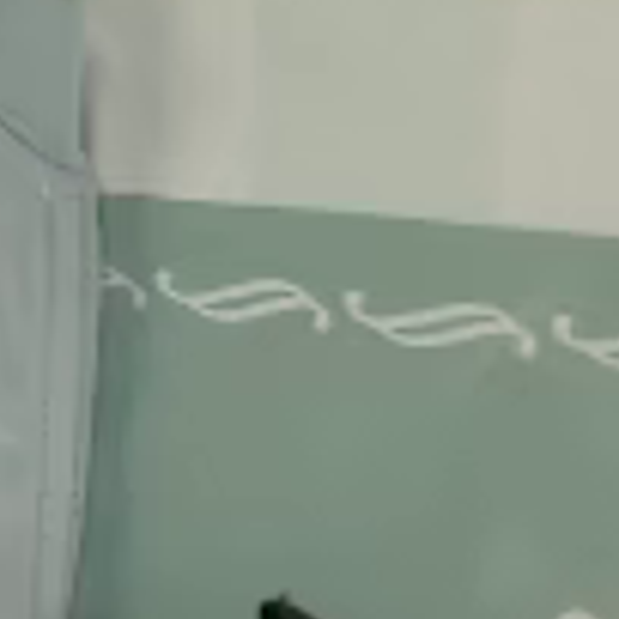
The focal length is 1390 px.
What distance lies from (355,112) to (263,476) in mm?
79

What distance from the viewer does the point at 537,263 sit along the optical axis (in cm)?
24.8

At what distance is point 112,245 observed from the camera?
0.26m

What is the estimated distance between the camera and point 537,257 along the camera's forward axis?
0.25m

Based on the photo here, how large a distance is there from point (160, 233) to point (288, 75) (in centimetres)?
4.0

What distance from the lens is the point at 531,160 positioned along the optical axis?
240 mm

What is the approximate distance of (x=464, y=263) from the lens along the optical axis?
0.25 metres

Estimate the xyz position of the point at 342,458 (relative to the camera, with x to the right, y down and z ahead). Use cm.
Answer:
(0.6, 2.9, 27.5)

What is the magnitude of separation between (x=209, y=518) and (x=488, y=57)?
112 millimetres

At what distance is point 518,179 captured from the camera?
24.2 cm

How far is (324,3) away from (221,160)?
3.4 centimetres

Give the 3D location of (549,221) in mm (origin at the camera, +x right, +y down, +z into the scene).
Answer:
(40, -15, 245)

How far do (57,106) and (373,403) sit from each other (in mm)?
81

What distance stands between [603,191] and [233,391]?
7.9 centimetres

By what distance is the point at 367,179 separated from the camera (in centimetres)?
24.8

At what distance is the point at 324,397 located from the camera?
26.9 centimetres

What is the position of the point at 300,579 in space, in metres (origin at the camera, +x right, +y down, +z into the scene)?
(-0.002, 0.056, 0.290)

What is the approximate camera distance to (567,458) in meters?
0.27
